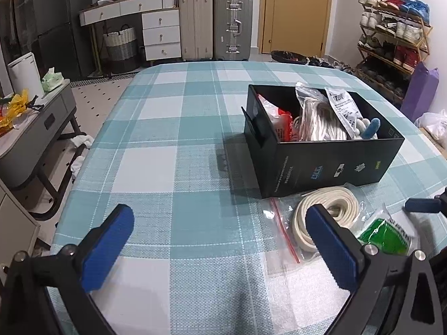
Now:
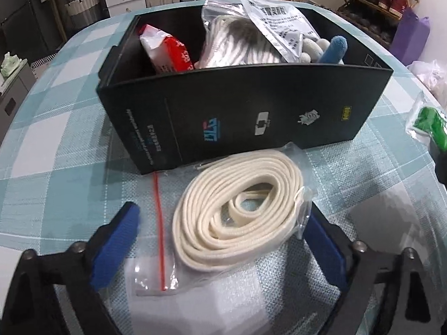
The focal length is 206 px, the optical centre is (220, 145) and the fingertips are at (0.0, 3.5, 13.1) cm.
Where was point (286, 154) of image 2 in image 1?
[347, 188]
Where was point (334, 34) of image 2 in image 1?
[371, 113]
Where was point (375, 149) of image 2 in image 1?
[392, 187]
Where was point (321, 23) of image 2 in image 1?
[362, 103]
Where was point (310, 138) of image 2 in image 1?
[358, 180]
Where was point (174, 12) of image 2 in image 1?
[274, 89]
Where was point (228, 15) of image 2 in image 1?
[313, 98]
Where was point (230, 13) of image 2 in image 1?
[314, 97]
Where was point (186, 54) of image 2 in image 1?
[292, 123]
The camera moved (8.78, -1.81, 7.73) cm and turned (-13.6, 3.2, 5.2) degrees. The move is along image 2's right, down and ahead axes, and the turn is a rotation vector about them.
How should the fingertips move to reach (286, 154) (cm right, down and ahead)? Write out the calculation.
Same point in image 1: (347, 188)
Lens distortion: too large to triangulate
Estimated depth ≈ 13.6 cm
Right of the camera = (x − centre x) × depth / focal length = (286 − 220) × 13.6 / 206 = 4.4 cm
Down from the camera = (y − centre y) × depth / focal length = (154 − 145) × 13.6 / 206 = 0.6 cm
Offset = (right, down, depth) − fingertips = (4.4, 0.6, 13.6) − (0.0, 3.5, 13.1) = (4.4, -2.9, 0.5) cm
Between the fingers? no
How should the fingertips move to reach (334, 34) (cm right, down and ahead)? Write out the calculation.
Same point in image 1: (371, 113)
Lens distortion: too large to triangulate
Estimated depth ≈ 14.2 cm
Right of the camera ≈ 10.1 cm
Down from the camera ≈ -9.9 cm
Offset = (right, down, depth) − fingertips = (10.1, -9.9, 14.2) − (0.0, 3.5, 13.1) = (10.1, -13.4, 1.1) cm
Between the fingers? no
